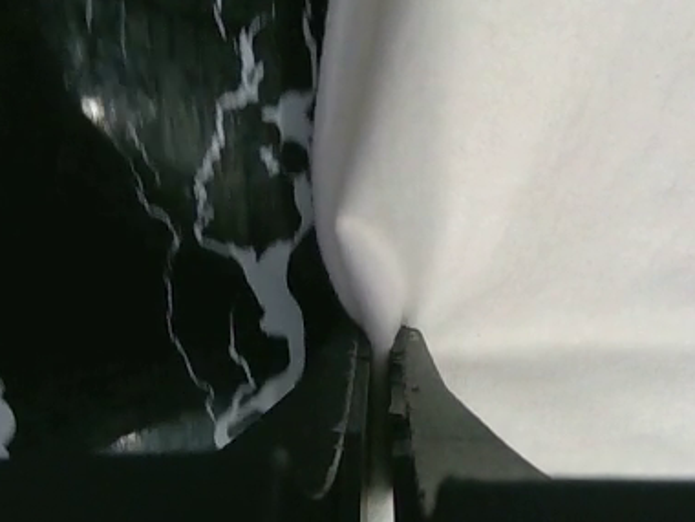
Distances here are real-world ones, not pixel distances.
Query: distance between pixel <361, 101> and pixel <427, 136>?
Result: 1.6 centimetres
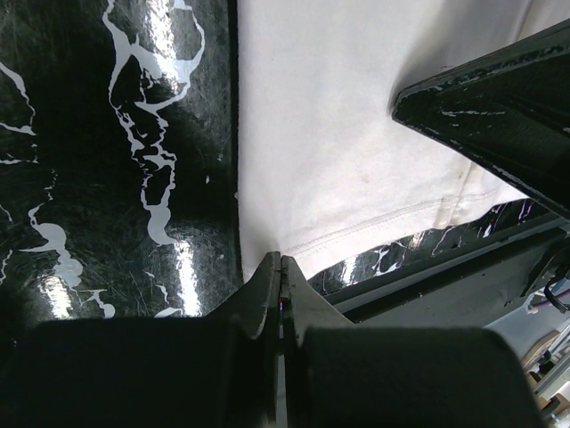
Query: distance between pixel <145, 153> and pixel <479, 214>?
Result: 20.3 centimetres
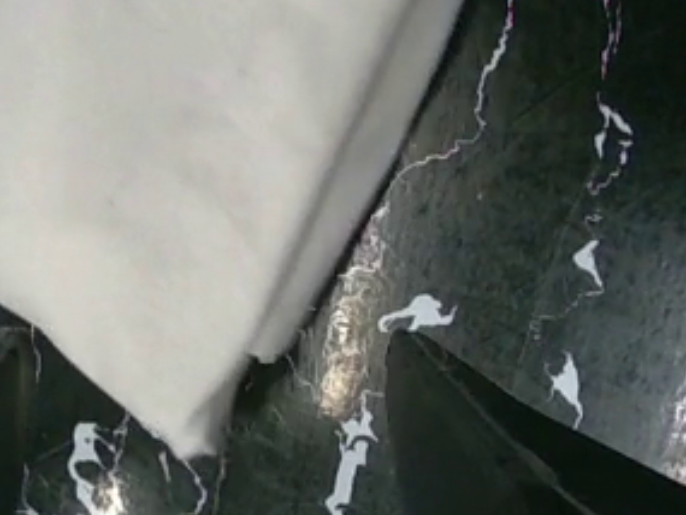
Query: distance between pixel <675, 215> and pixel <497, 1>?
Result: 6.6 centimetres
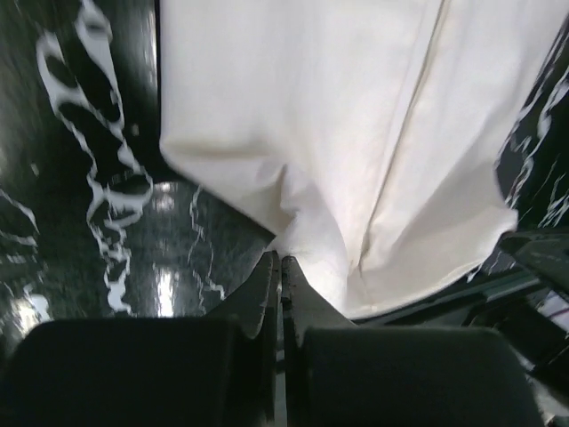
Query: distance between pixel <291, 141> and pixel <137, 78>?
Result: 7.9 centimetres
